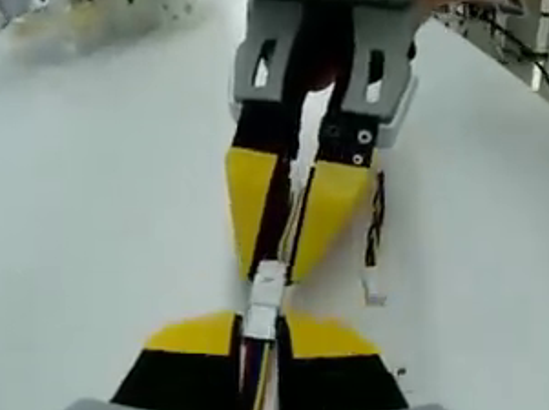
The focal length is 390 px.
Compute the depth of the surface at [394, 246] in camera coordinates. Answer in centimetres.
Maybe 19.1 cm.
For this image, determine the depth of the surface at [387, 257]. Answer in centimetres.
The camera is 18.6 cm from the surface at [387, 257].
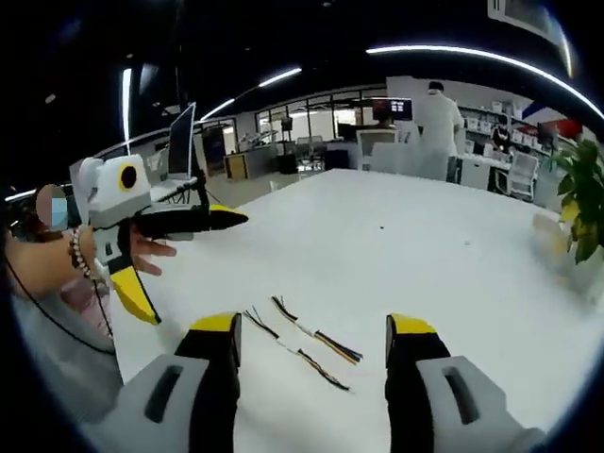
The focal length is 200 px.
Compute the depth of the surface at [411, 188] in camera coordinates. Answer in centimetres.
Maybe 70.4 cm.
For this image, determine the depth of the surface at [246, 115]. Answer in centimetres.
The camera is 541.5 cm from the surface at [246, 115].
